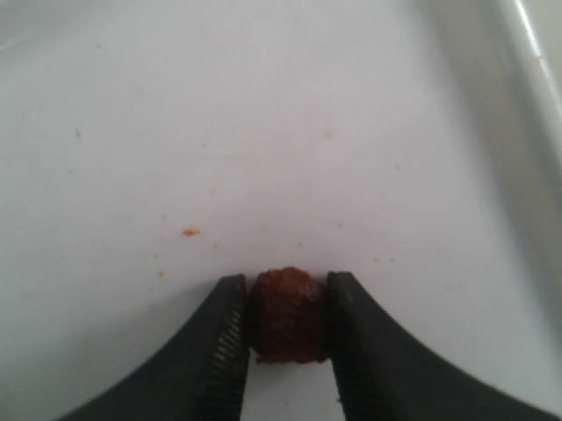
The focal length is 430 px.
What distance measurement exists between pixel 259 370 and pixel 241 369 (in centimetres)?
2.9

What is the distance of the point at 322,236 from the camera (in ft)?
0.41

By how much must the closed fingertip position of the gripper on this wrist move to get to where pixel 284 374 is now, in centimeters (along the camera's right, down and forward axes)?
(0.0, 2.4, 1.3)

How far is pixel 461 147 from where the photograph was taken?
4.77 inches

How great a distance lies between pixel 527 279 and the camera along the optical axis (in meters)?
0.13

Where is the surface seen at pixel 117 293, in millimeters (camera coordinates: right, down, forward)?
(-48, 30, 128)

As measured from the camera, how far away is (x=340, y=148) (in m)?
0.12

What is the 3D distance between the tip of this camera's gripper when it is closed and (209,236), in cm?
2.9

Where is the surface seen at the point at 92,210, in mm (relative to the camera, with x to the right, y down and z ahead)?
(-53, 5, 124)

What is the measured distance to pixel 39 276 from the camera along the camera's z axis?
5.02 inches

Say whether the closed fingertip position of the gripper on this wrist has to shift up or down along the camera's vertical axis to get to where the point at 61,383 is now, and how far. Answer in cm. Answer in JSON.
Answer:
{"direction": "down", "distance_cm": 2.7}

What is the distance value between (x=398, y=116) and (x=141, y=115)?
0.07 metres

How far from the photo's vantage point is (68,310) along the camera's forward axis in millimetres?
129

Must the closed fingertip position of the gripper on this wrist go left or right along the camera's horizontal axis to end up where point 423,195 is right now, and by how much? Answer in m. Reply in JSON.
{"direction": "right", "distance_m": 0.039}

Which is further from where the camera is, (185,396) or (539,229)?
(539,229)

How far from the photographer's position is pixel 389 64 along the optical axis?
0.386 feet

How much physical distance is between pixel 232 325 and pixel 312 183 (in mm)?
47

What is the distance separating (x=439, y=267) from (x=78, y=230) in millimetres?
105

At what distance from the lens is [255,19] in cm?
11.6

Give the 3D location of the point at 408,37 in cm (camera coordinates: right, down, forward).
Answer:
(3.5, -4.1, 11.7)

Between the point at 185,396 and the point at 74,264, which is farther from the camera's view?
the point at 74,264

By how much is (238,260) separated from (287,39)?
0.06 metres

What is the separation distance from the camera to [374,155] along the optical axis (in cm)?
12.2

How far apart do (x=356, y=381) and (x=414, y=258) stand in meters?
0.05
